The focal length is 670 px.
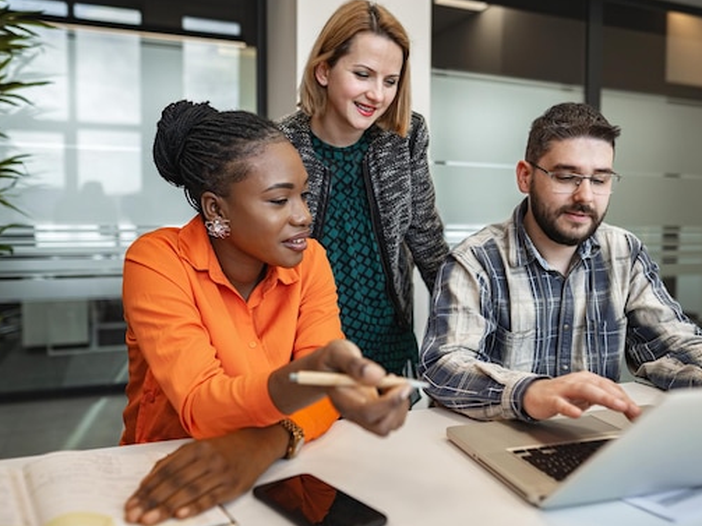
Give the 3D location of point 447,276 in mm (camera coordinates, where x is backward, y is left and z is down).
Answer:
(-1626, -233, 34)

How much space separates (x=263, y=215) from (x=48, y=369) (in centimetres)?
231

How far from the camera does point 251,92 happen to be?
3334 mm

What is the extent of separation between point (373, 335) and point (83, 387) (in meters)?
1.85

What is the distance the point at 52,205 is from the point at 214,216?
6.67ft

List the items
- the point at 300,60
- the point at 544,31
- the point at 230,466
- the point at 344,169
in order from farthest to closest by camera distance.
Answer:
the point at 544,31 > the point at 300,60 > the point at 344,169 > the point at 230,466

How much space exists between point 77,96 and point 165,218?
65 cm

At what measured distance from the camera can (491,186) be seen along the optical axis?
3.80 m

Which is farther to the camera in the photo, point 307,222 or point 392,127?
point 392,127

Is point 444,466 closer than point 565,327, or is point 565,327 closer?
point 444,466

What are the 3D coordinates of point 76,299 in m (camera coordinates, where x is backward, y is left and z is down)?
(-3.09, 1.25, 0.16)

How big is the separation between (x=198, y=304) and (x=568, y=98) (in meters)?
3.34

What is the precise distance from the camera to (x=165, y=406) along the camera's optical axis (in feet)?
4.13

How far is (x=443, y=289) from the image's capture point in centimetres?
161

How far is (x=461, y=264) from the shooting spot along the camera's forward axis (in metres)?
1.62

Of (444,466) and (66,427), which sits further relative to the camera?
(66,427)

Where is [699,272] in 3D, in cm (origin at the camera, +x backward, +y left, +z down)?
(-442, -232, 6)

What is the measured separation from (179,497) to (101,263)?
8.04 ft

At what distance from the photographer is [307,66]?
73.5 inches

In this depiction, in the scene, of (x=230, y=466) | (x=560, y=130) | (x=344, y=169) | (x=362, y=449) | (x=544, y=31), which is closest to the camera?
(x=230, y=466)

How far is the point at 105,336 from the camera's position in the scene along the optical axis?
3179mm

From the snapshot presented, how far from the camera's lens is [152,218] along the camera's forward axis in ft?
10.5

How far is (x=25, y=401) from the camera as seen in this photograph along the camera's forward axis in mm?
3090
